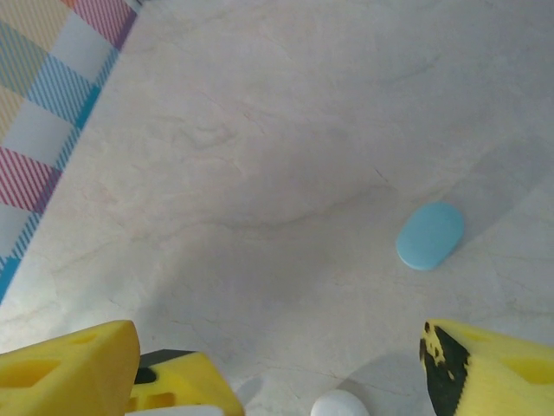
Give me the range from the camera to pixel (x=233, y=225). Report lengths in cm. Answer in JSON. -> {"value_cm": 39.3}
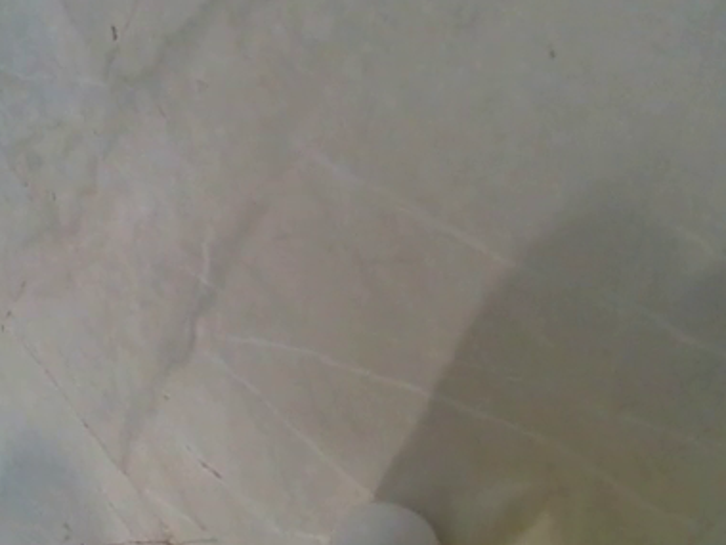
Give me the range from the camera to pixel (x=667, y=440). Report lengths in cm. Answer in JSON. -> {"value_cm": 7.9}
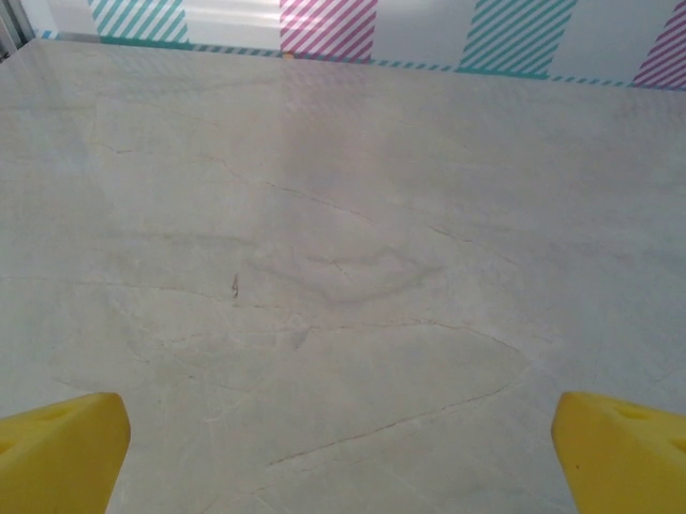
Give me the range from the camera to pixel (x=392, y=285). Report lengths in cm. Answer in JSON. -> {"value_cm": 21.1}
